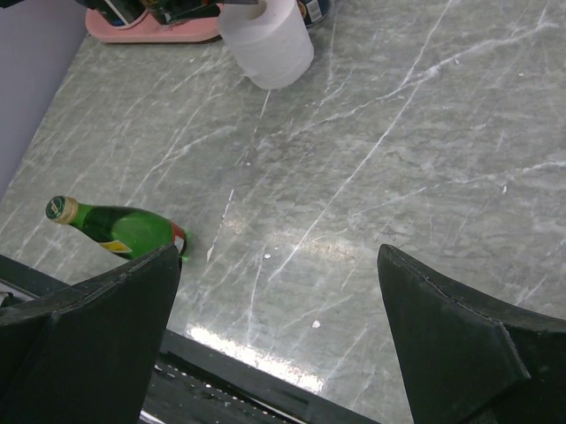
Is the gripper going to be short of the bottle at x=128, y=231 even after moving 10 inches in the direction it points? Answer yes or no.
no
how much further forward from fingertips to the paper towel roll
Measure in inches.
14.8
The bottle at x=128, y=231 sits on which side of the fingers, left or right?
left
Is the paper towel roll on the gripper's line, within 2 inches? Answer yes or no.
no
